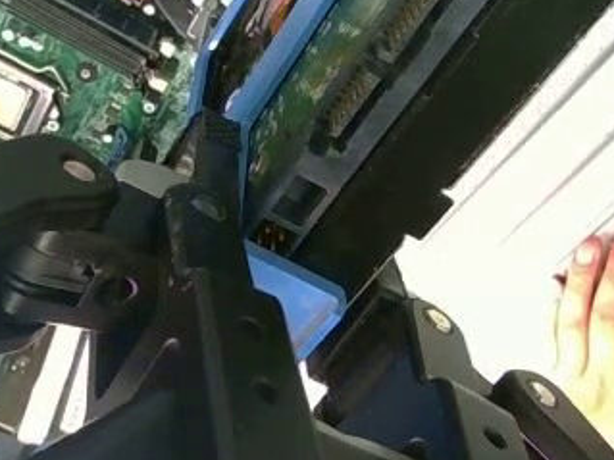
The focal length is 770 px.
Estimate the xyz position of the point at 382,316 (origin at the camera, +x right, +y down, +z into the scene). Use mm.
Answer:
(13, 15, 134)

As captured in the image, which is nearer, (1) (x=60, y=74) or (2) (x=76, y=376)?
(1) (x=60, y=74)

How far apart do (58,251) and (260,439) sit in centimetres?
4.4

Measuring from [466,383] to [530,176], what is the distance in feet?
1.234

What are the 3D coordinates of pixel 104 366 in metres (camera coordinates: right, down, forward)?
(-0.031, 0.021, 0.113)

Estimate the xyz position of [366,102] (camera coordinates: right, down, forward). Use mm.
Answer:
(9, -19, 115)

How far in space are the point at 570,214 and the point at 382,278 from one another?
0.383 meters

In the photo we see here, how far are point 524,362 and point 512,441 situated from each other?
48.8 cm

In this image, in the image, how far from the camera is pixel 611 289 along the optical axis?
490 millimetres

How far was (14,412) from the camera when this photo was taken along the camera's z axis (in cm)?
43.1

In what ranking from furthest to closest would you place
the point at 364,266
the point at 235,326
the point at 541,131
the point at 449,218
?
1. the point at 449,218
2. the point at 541,131
3. the point at 364,266
4. the point at 235,326

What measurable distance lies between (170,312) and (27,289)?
0.072 feet

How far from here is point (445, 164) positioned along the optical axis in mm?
118

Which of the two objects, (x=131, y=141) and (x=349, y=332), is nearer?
(x=349, y=332)

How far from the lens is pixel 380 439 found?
0.383 ft

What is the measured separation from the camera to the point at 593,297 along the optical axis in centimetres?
50.7

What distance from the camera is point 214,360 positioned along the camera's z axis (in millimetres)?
84

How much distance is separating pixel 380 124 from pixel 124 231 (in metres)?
0.043

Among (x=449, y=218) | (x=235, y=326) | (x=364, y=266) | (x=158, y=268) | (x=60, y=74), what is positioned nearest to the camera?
(x=235, y=326)

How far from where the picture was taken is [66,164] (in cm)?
10.8

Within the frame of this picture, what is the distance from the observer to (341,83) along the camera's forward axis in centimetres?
11.7

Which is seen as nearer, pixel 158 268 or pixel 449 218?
pixel 158 268

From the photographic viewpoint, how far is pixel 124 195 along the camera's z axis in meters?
0.119
